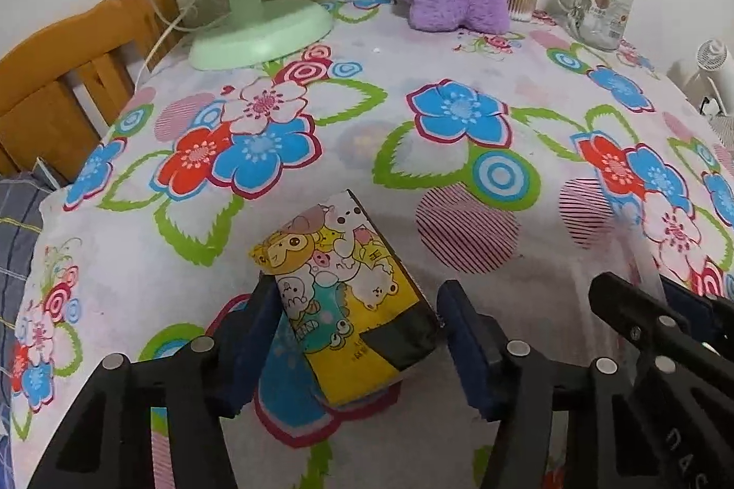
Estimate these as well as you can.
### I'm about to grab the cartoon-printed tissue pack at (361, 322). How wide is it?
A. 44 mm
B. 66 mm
A.

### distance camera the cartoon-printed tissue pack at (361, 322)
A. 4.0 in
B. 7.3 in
A.

